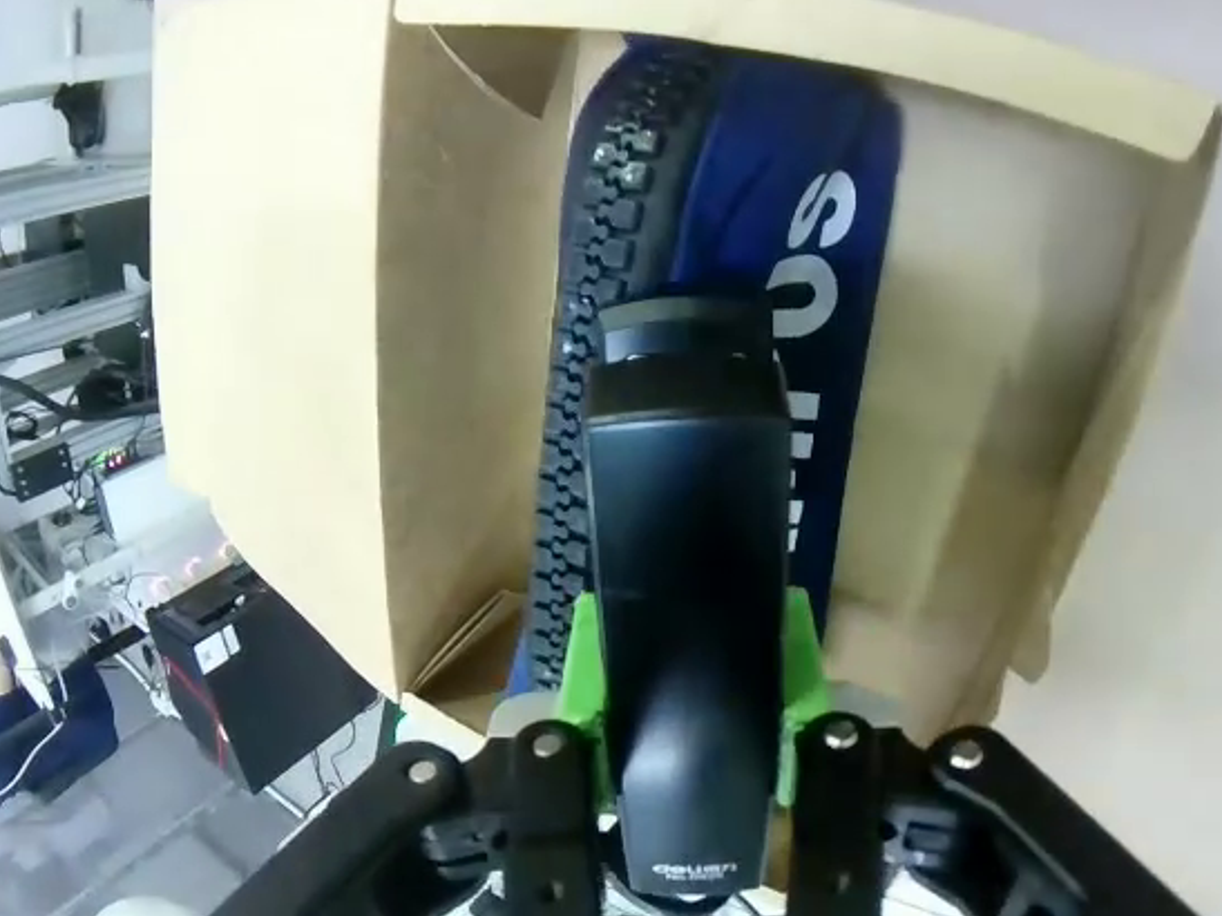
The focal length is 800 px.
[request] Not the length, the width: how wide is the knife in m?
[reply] I'd need a view that shows the knife, and this one doesn't.
[request] Planning a pinch grasp on the black stapler: how wide is it in m?
[reply] 0.026 m
